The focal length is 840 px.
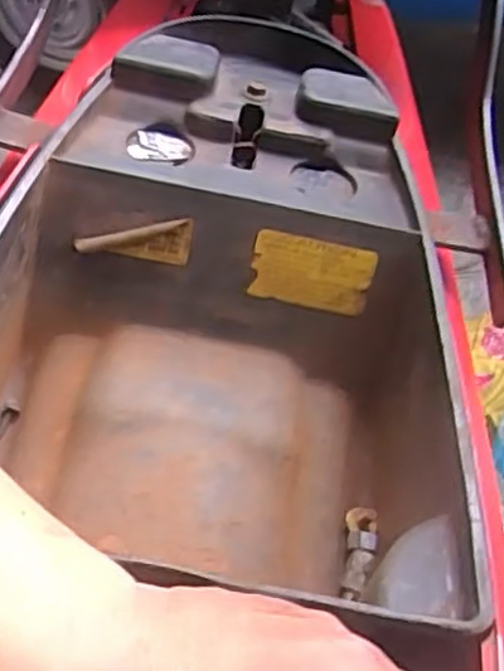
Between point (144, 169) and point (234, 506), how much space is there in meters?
0.16

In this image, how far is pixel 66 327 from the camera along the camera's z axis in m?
0.41

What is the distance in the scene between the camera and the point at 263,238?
1.284 feet

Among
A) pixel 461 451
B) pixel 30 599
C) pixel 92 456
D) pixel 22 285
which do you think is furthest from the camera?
pixel 22 285

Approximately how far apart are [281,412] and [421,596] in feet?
0.39

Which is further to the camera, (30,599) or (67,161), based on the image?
(67,161)

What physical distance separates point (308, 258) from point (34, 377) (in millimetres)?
146

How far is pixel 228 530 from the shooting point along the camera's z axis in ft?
1.17

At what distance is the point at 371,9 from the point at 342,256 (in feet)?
0.75

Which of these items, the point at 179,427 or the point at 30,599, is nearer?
the point at 30,599

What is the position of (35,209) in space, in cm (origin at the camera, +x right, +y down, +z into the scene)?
(-10.0, -5.9, 38.6)

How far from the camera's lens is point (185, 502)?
14.11 inches

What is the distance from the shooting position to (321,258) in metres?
0.39

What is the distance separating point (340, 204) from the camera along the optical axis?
40.6 cm

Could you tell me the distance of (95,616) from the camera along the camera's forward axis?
0.767ft

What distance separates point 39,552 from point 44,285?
0.20 m

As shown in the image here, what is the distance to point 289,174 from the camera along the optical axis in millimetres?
423

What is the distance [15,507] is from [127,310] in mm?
184

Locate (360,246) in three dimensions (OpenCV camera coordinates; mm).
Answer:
(51, -42, 392)

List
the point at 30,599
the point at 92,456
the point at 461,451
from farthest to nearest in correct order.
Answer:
the point at 92,456
the point at 461,451
the point at 30,599

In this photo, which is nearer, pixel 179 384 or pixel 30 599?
pixel 30 599

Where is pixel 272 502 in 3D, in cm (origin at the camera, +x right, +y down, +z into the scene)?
(0.9, 7.4, 37.5)

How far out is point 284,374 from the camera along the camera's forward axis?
0.41m
